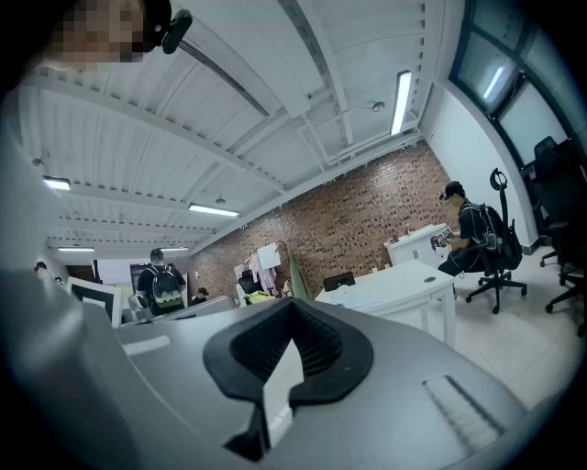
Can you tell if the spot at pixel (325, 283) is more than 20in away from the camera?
yes
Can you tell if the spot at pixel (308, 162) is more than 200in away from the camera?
no
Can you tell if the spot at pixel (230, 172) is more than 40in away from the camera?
yes
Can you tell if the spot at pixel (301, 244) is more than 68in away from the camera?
yes
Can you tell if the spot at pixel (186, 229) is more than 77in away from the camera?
yes
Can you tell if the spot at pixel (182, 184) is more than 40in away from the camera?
yes
